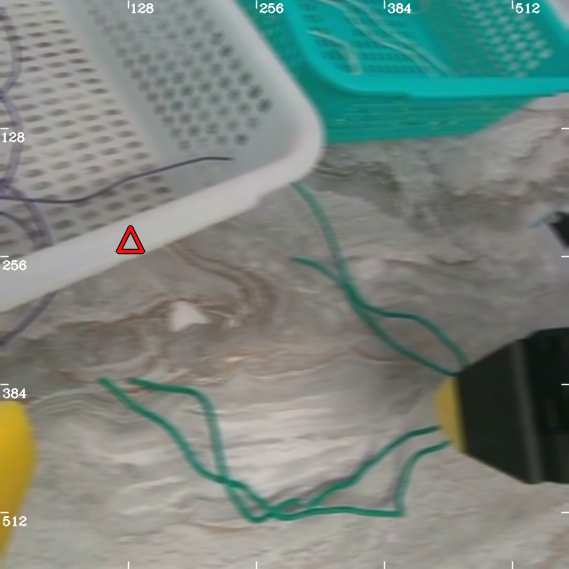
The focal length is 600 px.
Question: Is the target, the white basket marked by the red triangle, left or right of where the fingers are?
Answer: left

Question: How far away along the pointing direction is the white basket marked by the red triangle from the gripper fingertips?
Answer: roughly 0.139 m

